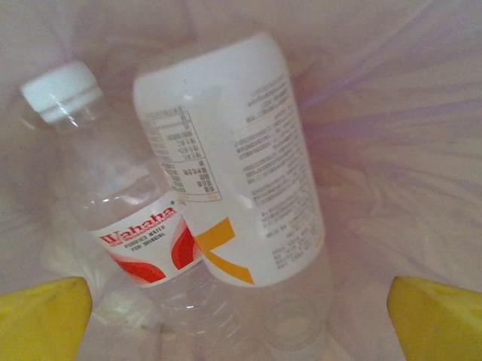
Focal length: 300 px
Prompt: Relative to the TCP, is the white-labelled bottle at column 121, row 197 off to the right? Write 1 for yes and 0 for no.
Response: 0

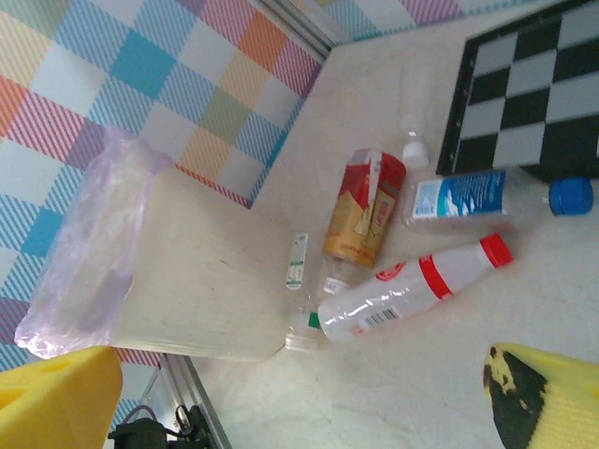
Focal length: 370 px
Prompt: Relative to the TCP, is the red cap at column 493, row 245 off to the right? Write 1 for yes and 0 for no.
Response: 1

